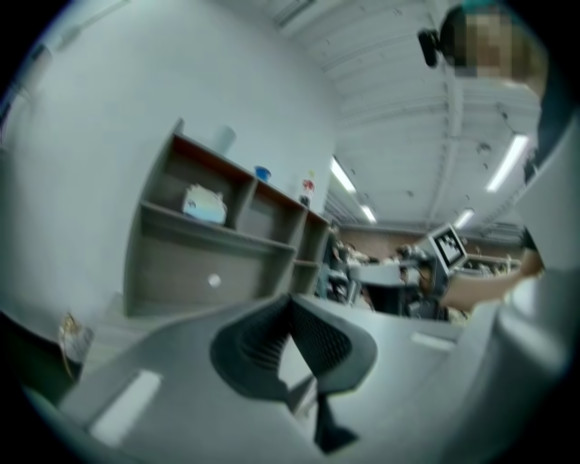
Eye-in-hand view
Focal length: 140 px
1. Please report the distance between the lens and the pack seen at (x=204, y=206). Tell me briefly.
Somewhere near 38.2 cm.
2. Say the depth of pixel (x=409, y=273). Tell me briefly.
Close to 15.6 cm.
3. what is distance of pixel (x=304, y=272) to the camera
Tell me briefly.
88.8 cm, roughly.
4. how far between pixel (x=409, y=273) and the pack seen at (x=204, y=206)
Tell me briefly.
51.0 cm or so.
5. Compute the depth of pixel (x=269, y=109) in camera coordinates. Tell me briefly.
Looks like 61.7 cm.
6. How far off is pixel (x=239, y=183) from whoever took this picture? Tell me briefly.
Maybe 55.5 cm.
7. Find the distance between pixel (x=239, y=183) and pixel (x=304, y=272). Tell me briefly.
Approximately 66.6 cm.
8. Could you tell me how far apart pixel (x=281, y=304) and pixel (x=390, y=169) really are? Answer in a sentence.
It comes to 322.4 cm.
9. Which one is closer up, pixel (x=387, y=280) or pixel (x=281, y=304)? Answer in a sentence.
Pixel (x=281, y=304) is nearer.
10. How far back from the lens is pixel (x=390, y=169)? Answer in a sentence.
I'd estimate 225.6 cm.
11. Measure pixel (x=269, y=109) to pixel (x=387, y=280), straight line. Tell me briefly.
Roughly 91.0 cm.
